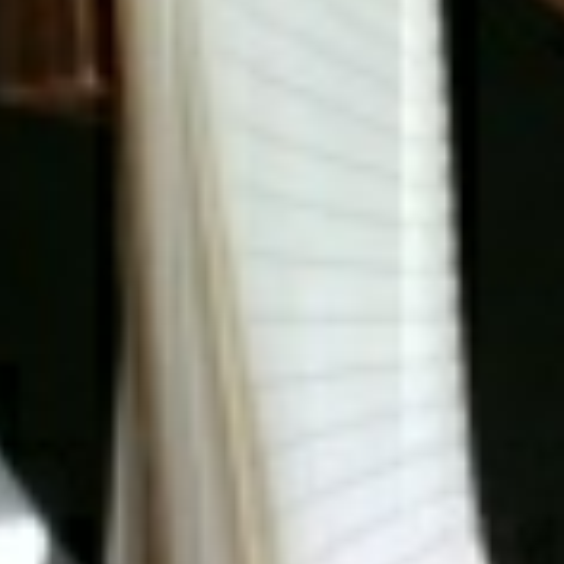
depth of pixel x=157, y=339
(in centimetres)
about 16.2 centimetres
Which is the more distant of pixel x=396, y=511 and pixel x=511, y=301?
pixel x=511, y=301
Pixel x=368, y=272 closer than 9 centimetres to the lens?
no
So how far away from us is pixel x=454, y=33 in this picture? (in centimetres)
about 58.6 centimetres
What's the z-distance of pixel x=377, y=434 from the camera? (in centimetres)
about 22.3 centimetres
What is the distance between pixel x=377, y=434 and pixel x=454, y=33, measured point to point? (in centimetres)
about 38.7 centimetres
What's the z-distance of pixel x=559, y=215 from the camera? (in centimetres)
about 57.9 centimetres
